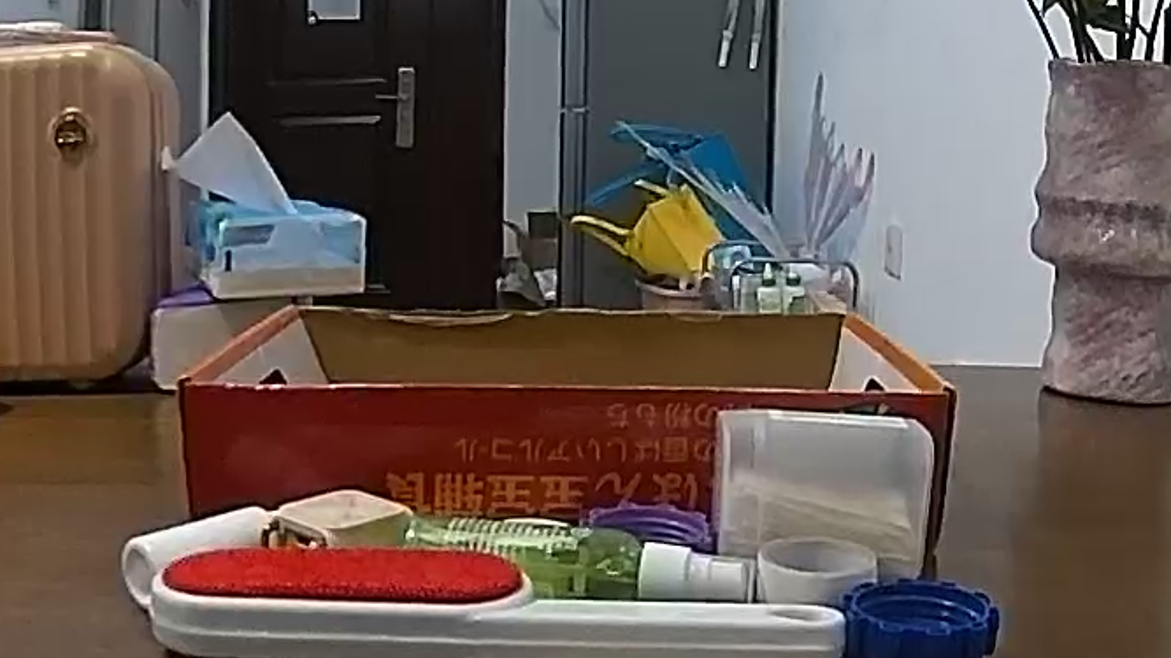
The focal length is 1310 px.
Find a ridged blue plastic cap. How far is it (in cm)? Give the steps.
Location: (922, 630)
Edge pixels: (843, 626), (999, 636)
Apparent size = sqrt((999 - 843)^2 + (636 - 626)^2) = 156 px
Real size ≈ 5.2 cm
Depth = focal length * real size / apparent size = 1310 * 5.2 / 156 = 43.7 cm
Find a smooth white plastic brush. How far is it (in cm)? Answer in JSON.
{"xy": [501, 618], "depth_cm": 41.6}
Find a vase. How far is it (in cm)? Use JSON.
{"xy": [1127, 232], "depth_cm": 84.3}
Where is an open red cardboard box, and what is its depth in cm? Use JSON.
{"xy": [566, 425], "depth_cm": 53.4}
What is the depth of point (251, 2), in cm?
481.8
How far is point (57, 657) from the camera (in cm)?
42.3
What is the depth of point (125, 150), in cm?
81.3
